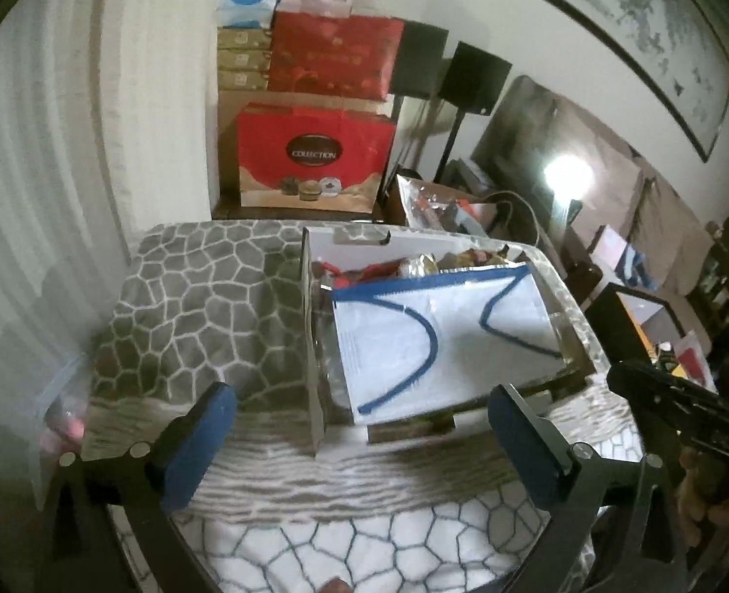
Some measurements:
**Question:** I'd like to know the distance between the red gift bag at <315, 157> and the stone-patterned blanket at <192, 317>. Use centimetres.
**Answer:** 48.0

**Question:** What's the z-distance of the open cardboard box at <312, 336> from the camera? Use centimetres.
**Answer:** 20.8

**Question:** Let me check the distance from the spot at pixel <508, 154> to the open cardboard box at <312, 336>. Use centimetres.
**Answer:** 108.3

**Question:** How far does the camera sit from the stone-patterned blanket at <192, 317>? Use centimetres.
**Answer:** 24.6

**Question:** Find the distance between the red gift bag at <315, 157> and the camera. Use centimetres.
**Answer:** 60.1

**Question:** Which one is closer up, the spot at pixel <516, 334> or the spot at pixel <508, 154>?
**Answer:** spot at pixel <516, 334>

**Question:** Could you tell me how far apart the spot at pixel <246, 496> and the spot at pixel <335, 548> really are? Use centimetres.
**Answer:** 7.0

